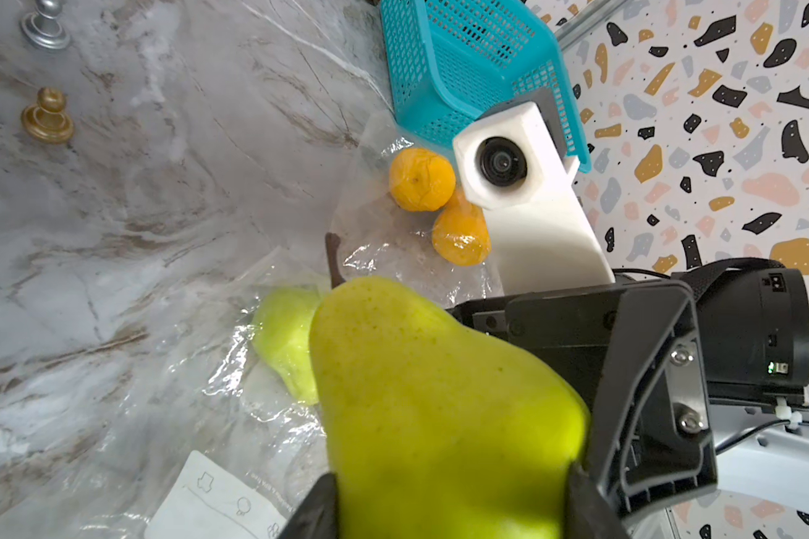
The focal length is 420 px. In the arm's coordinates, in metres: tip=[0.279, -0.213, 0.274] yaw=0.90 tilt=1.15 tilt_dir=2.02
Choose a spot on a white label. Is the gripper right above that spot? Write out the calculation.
White label: at (215, 514)
Spot straight below the gripper: (454, 493)
Offset right in the image ≈ 0.036 m (as if seen from straight overhead; perspective puts the point's pixel left of the landing spot)
Offset up in the image ≈ -0.010 m
Image right, in the arm's axes = (cos(yaw), sin(yaw)) = (cos(0.90), sin(0.90)) = (0.622, 0.783)
Image up, in the arm's axes = (-sin(yaw), cos(yaw)) = (-0.783, 0.622)
Move = offset right × image right + offset up × image up = 0.036 × (0.622, 0.783) + (-0.010) × (-0.783, 0.622) = (0.030, 0.022) m
New position = tip + move = (0.279, -0.213) + (0.030, 0.022) = (0.309, -0.191) m
Length of the move = √(0.030² + 0.022²) = 0.037 m
Lined up (within 0.02 m)? 0.037 ≥ 0.02, so no
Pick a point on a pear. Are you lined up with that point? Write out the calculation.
Pear: at (445, 437)
Spot straight below the gripper: (454, 493)
Offset right in the image ≈ -0.008 m
Offset up in the image ≈ 0.010 m
Image right, in the arm's axes = (cos(yaw), sin(yaw)) = (cos(0.90), sin(0.90)) = (0.622, 0.783)
Image up, in the arm's axes = (-sin(yaw), cos(yaw)) = (-0.783, 0.622)
Move = offset right × image right + offset up × image up = -0.008 × (0.622, 0.783) + 0.010 × (-0.783, 0.622) = (-0.013, 0.000) m
New position = tip + move = (0.279, -0.213) + (-0.013, 0.000) = (0.266, -0.213) m
Length of the move = √((-0.013)² + 0.000²) = 0.013 m
Lined up (within 0.02 m)? 0.013 < 0.02, so yes
